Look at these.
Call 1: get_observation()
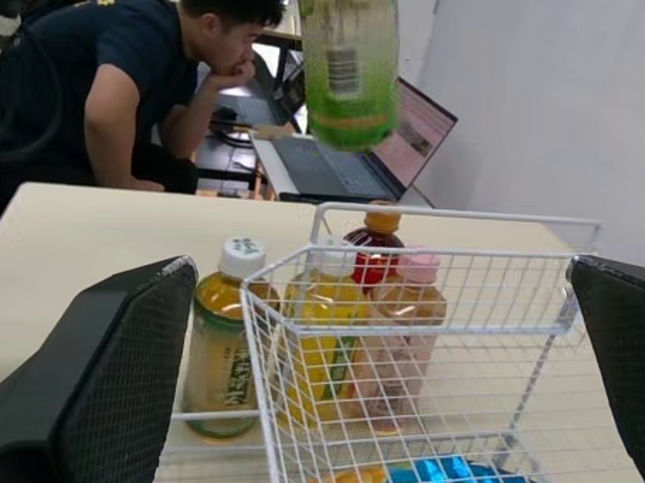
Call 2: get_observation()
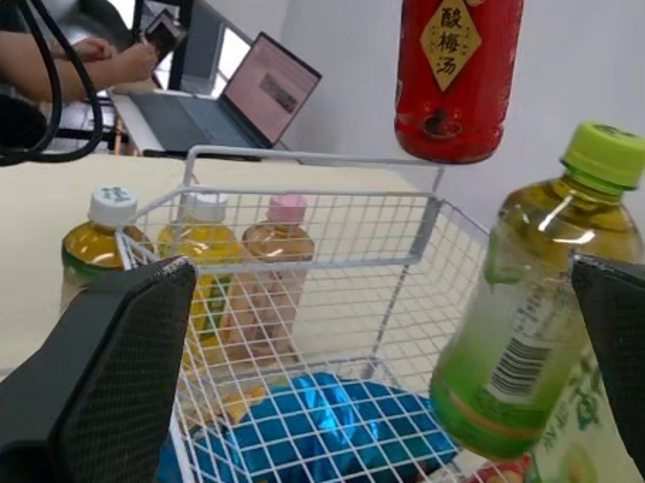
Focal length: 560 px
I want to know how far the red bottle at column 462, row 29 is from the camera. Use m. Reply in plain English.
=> The picture puts the red bottle at column 462, row 29 at a depth of 0.208 m.
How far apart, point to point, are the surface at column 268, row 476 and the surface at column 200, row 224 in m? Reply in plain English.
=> Taking depth into account, the surface at column 268, row 476 and the surface at column 200, row 224 are 0.179 m apart.
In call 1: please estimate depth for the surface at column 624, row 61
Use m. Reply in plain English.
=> The scene depth at the surface at column 624, row 61 is 0.898 m.
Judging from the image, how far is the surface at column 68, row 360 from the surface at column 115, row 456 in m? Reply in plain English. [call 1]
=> The surface at column 68, row 360 and the surface at column 115, row 456 are 0.014 m apart.
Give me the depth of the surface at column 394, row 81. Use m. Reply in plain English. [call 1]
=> Looking through the camera, the surface at column 394, row 81 is about 0.310 m away.
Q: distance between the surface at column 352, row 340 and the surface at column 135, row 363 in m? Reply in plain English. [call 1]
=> The real-world distance between the surface at column 352, row 340 and the surface at column 135, row 363 is approximately 0.303 m.
